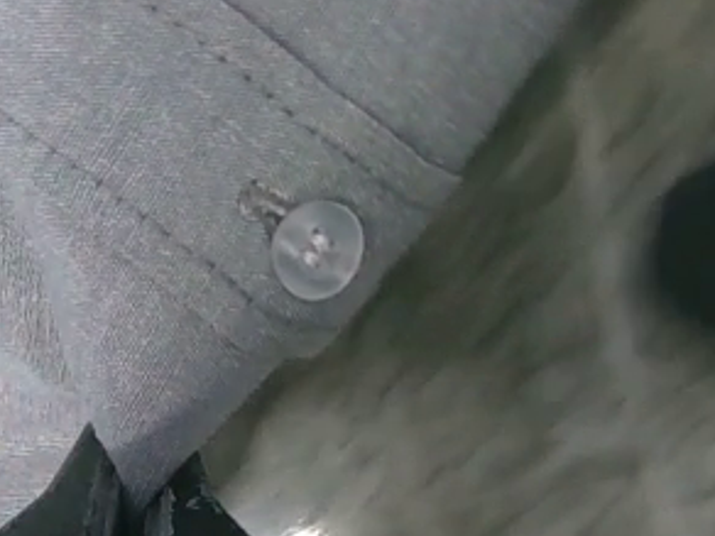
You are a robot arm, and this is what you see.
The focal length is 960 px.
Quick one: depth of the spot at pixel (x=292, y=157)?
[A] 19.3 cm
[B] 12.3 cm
B
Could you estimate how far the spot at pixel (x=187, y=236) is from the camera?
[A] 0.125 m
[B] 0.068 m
A
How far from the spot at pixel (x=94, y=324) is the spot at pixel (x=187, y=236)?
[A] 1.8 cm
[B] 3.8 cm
A
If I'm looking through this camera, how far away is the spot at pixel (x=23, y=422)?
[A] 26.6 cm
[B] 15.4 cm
B
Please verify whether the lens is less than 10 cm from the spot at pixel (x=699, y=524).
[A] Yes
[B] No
B
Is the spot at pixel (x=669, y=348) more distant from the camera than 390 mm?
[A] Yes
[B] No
B
